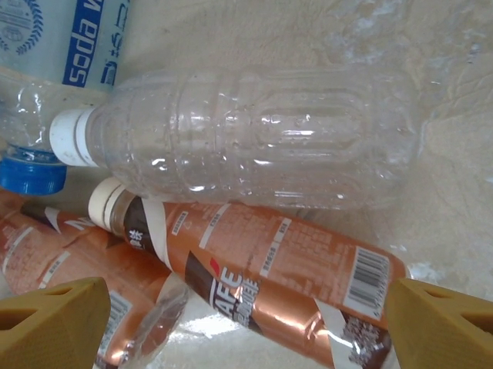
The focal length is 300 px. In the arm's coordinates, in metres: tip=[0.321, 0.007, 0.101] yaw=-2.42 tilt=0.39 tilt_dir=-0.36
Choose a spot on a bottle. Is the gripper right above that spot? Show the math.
Bottle: pixel (256, 134)
Going straight down, the gripper lands at: (263, 252)
Offset right in the picture: about -0.001 m
Offset up in the picture: about 0.049 m
Picture right, in the arm's axes = (cos(yaw), sin(yaw)) = (cos(-2.42), sin(-2.42)) = (-0.751, -0.661)
Picture up, in the arm's axes = (-sin(yaw), cos(yaw)) = (0.661, -0.751)
Move = offset right * picture right + offset up * picture up = -0.001 * (-0.751, -0.661) + 0.049 * (0.661, -0.751) = (0.033, -0.036) m
New position = tip + move = (0.321, 0.007) + (0.033, -0.036) = (0.354, -0.029) m
Length of the move = sqrt(0.033^2 + (-0.036)^2) = 0.049 m
Lined up (within 0.02 m)? 0.049 >= 0.02, so no
